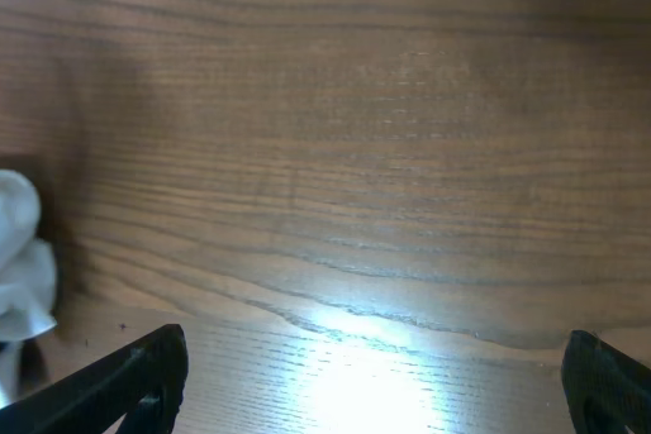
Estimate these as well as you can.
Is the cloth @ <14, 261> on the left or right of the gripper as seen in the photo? I'd say left.
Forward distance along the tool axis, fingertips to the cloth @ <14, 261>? It's 0.177 m.
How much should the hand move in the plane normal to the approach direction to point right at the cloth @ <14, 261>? The gripper should go 0.260 m to the left and 0.083 m down.
